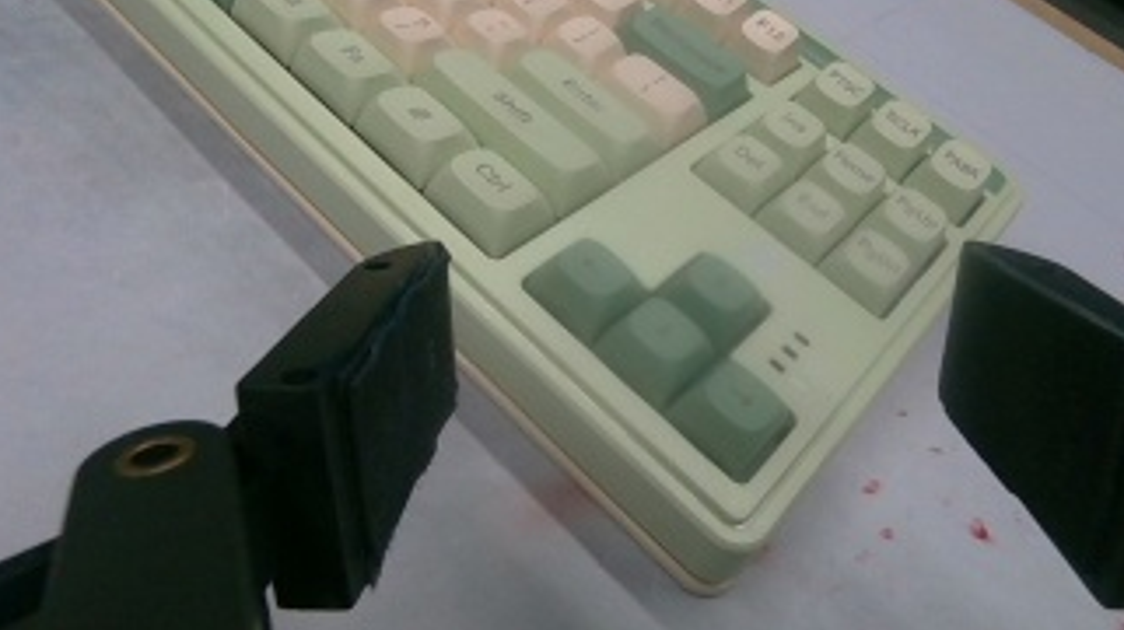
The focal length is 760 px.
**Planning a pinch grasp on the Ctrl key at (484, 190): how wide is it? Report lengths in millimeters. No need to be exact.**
Best guess: 22 mm.

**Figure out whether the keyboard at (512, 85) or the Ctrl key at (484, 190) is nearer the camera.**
The Ctrl key is closer to the camera.

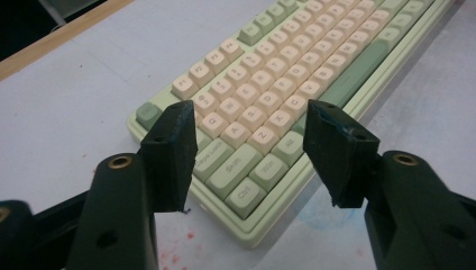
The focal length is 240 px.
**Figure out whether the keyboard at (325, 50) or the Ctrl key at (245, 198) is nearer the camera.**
The Ctrl key is closer to the camera.

